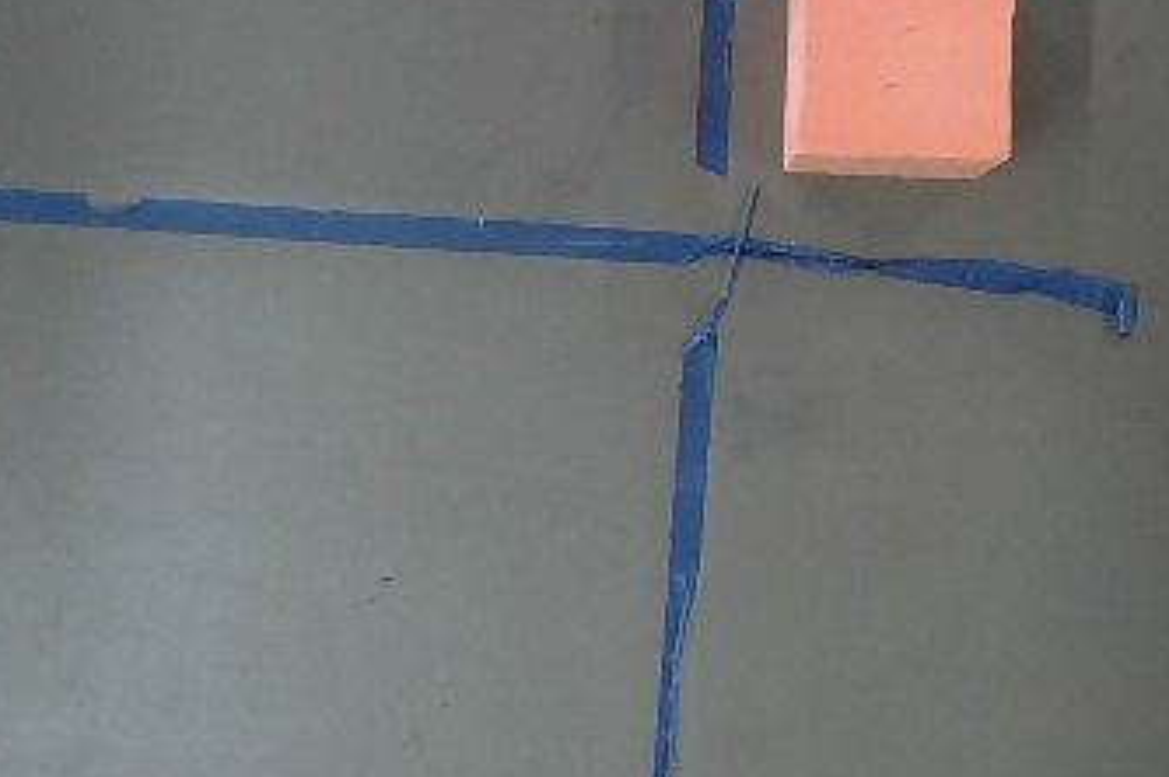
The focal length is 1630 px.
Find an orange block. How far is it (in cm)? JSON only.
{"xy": [897, 15], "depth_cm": 43.6}
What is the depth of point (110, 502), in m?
0.504
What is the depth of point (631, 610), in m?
0.511
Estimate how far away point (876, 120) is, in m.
0.438
